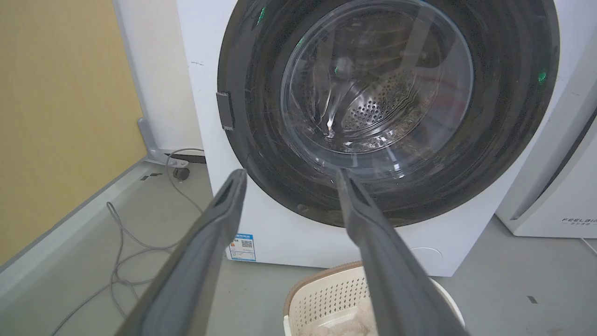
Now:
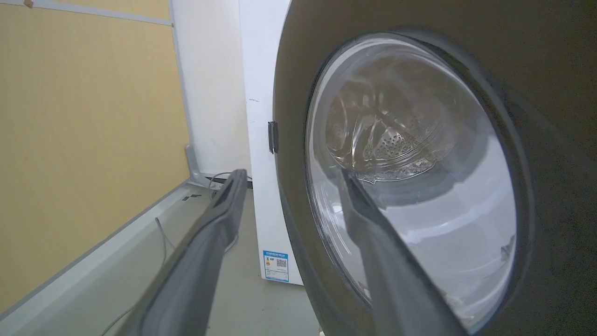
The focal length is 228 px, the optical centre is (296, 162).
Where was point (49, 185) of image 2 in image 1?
out of view
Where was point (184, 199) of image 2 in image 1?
[143, 178]
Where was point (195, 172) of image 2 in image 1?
[152, 149]
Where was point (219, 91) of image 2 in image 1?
[171, 55]
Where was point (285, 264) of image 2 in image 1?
[251, 244]
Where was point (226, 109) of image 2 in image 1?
[181, 77]
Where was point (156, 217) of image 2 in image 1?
[109, 202]
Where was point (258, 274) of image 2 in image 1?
[224, 256]
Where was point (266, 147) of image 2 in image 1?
[216, 119]
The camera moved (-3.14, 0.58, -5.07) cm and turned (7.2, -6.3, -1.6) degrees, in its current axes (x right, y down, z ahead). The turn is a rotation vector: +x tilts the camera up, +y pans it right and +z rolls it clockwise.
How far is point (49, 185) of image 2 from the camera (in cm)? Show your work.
Same point in image 1: out of view, so can't triangulate
Estimated depth: about 59.0 cm
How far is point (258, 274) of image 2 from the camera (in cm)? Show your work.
Same point in image 1: (224, 256)
Lens distortion: small
Corrected for the turn = (224, 256) rotated by (-7.2, 6.3, 1.6) degrees = (244, 286)
Parallax in x = 244 - 258 = -14 px
Pixels from centre = 244 - 296 = -52 px
Depth = (focal length * move right - pixels from centre * move ahead) / parallax = (228 * (-3.14) - (-52) * (-5.07)) / (-14) = (-715.92 - 263.64) / (-14) = -979.56 / (-14) = 70.0 cm
